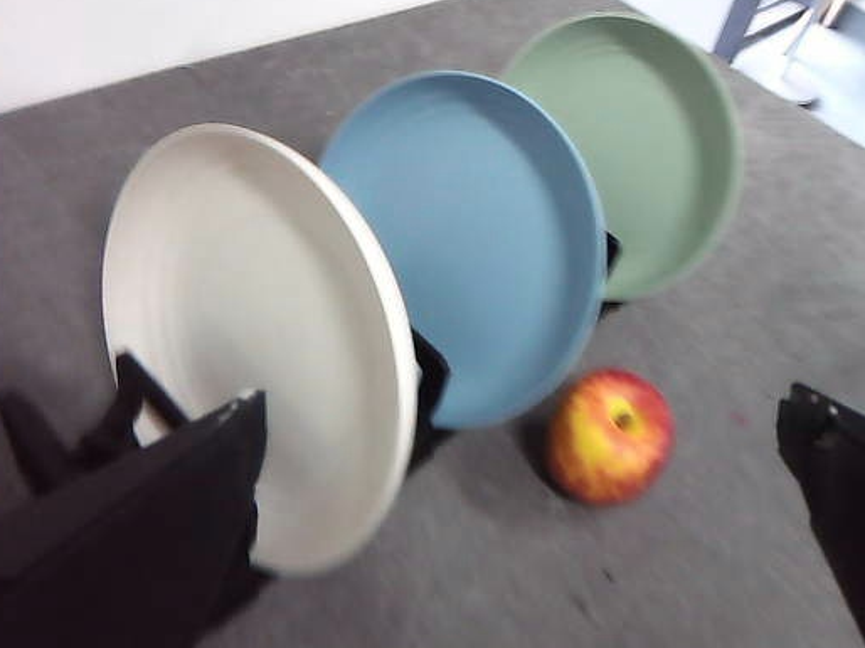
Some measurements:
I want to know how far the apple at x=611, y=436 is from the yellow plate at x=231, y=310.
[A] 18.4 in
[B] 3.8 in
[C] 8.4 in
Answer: C
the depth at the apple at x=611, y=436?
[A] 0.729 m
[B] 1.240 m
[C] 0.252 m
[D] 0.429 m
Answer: D
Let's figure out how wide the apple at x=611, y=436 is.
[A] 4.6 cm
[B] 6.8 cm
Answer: B
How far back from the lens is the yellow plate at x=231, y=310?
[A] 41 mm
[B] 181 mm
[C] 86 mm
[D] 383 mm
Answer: D
